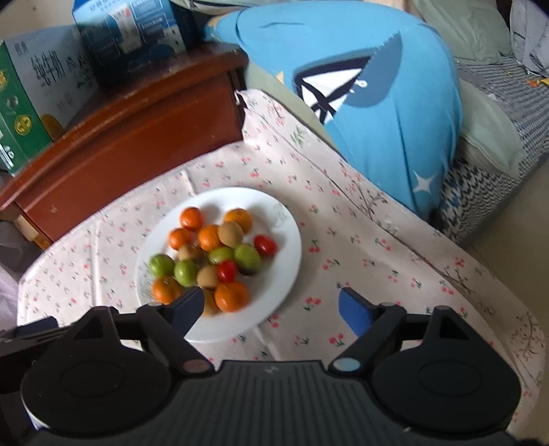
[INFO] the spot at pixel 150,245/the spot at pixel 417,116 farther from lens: spot at pixel 150,245
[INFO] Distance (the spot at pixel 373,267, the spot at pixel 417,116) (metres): 0.159
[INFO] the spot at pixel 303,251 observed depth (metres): 0.279
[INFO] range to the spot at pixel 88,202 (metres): 0.360
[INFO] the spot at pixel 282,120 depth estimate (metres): 0.295
